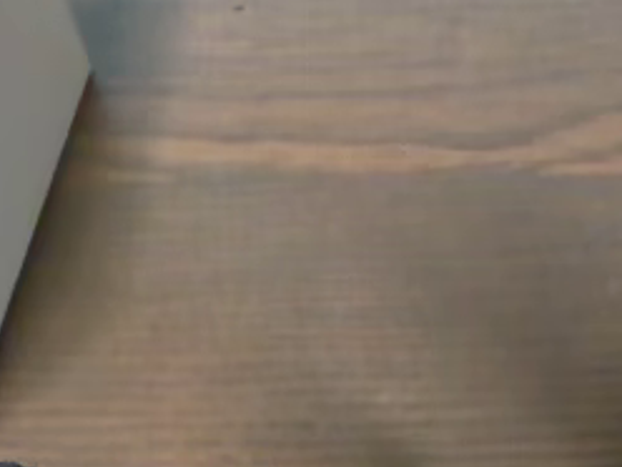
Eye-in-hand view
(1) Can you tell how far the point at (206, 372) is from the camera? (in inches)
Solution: 10.2 in
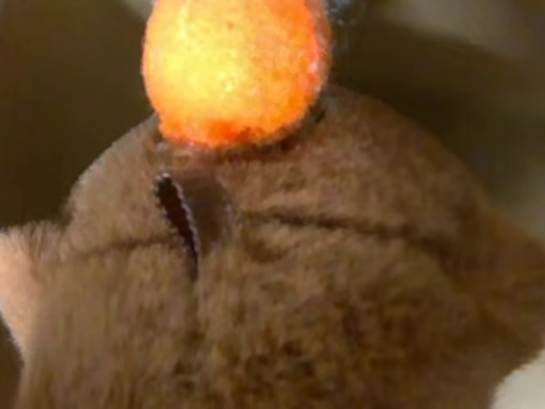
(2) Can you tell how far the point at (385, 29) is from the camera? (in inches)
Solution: 6.1 in
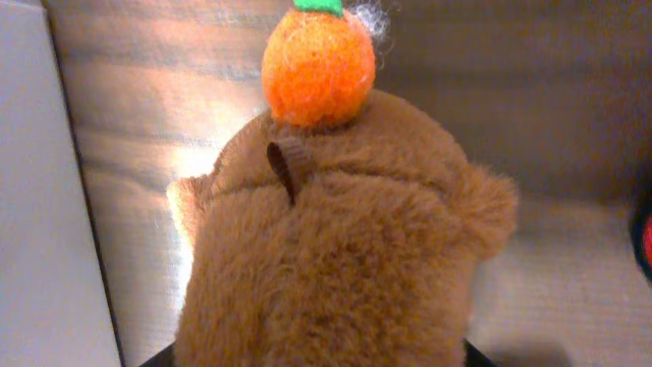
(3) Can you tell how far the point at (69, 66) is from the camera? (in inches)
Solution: 4.3 in
